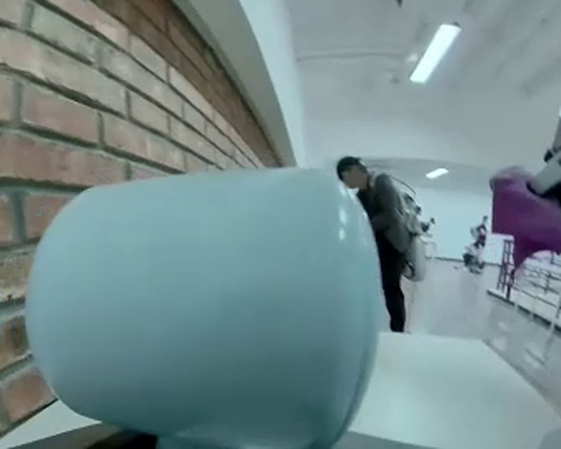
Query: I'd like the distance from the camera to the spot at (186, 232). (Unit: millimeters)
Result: 47 mm
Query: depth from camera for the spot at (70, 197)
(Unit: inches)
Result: 8.9 in
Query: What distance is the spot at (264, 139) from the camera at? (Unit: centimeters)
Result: 149.8 cm
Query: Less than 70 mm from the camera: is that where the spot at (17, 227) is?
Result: Nope
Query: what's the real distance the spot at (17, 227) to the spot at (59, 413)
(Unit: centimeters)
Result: 20.1 cm
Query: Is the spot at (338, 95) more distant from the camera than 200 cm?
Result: Yep
